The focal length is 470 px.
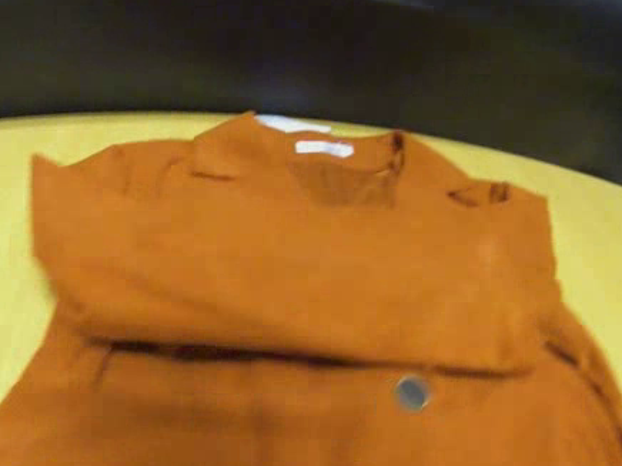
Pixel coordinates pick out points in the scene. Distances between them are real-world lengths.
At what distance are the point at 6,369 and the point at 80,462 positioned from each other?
0.075 metres

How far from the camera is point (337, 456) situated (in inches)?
7.07

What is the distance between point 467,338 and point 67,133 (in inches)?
16.04

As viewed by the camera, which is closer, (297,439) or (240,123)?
(297,439)

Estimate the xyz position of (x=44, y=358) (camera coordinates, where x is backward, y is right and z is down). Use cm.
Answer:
(-18.9, -13.1, 6.8)

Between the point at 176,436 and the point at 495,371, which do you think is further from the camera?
the point at 495,371

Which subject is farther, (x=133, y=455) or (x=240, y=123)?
(x=240, y=123)

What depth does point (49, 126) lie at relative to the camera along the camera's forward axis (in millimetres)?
412

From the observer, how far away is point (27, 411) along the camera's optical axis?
162 millimetres

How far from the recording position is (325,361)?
0.728 ft

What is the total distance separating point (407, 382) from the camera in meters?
0.221

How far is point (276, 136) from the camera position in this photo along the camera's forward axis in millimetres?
419

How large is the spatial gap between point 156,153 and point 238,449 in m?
0.275

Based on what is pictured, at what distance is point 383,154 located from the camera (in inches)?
17.09

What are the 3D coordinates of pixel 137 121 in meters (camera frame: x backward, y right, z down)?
(-0.435, -0.168, -0.136)

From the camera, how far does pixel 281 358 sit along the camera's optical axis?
219 millimetres

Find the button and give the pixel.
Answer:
(413, 392)
